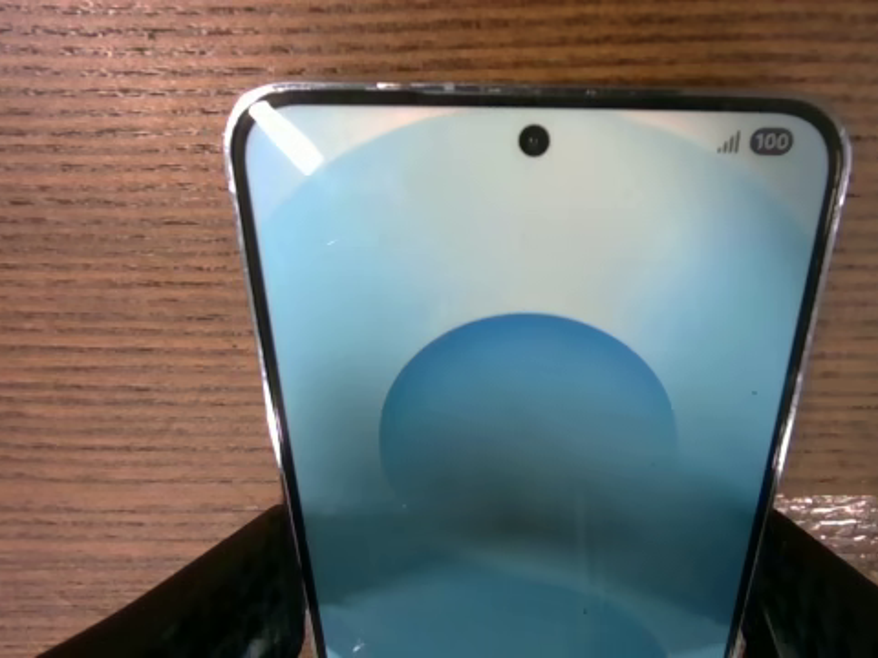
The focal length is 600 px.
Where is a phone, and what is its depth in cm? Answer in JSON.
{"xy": [535, 253], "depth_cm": 6.8}
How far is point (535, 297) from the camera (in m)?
0.070
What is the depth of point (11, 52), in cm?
7.0
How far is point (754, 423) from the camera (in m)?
0.077
